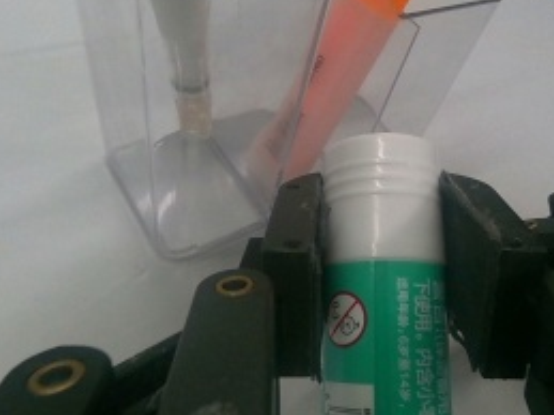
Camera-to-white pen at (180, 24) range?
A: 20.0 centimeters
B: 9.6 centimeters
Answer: B
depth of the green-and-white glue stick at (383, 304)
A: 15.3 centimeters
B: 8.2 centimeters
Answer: B
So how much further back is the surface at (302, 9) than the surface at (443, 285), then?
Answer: 2.2 centimeters
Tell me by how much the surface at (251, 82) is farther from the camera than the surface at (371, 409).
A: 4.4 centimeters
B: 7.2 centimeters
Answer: A
